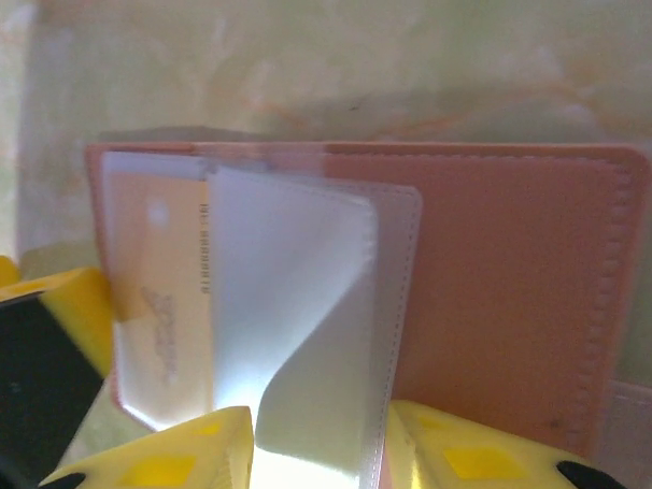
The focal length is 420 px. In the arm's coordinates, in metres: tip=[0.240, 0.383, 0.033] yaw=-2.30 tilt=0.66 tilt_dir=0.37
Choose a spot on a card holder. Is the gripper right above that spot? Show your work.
Card holder: pixel (501, 279)
Where the gripper would land: (339, 405)
Offset right in the image ~ 0.034 m
Offset up in the image ~ 0.033 m
Image right, in the arm's axes = (cos(yaw), sin(yaw)) = (cos(-2.30), sin(-2.30)) = (-0.666, -0.746)
Image up, in the arm's axes = (-sin(yaw), cos(yaw)) = (0.746, -0.666)
Move = offset right * image right + offset up * image up = 0.034 * (-0.666, -0.746) + 0.033 * (0.746, -0.666) = (0.002, -0.047) m
Target = tip + move = (0.240, 0.383) + (0.002, -0.047) = (0.242, 0.336) m
Distance to move = sqrt(0.002**2 + (-0.047)**2) = 0.047 m
Lined up (within 0.02 m)? 0.047 >= 0.02, so no
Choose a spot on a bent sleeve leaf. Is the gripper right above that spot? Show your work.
Bent sleeve leaf: pixel (308, 324)
Where the gripper would land: (339, 405)
Offset right in the image ~ -0.008 m
Offset up in the image ~ 0.020 m
Image right, in the arm's axes = (cos(yaw), sin(yaw)) = (cos(-2.30), sin(-2.30)) = (-0.666, -0.746)
Image up, in the arm's axes = (-sin(yaw), cos(yaw)) = (0.746, -0.666)
Move = offset right * image right + offset up * image up = -0.008 * (-0.666, -0.746) + 0.020 * (0.746, -0.666) = (0.020, -0.007) m
Target = tip + move = (0.240, 0.383) + (0.020, -0.007) = (0.260, 0.376) m
Distance to move = sqrt(0.020**2 + (-0.007)**2) = 0.021 m
Lined up (within 0.02 m)? 0.021 >= 0.02, so no
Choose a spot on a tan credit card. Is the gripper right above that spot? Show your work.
Tan credit card: pixel (158, 291)
Where the gripper would land: (339, 405)
Offset right in the image ~ -0.068 m
Offset up in the image ~ 0.021 m
Image right, in the arm's axes = (cos(yaw), sin(yaw)) = (cos(-2.30), sin(-2.30)) = (-0.666, -0.746)
Image up, in the arm's axes = (-sin(yaw), cos(yaw)) = (0.746, -0.666)
Move = offset right * image right + offset up * image up = -0.068 * (-0.666, -0.746) + 0.021 * (0.746, -0.666) = (0.061, 0.037) m
Target = tip + move = (0.240, 0.383) + (0.061, 0.037) = (0.301, 0.420) m
Distance to move = sqrt(0.061**2 + 0.037**2) = 0.071 m
Lined up (within 0.02 m)? 0.071 >= 0.02, so no
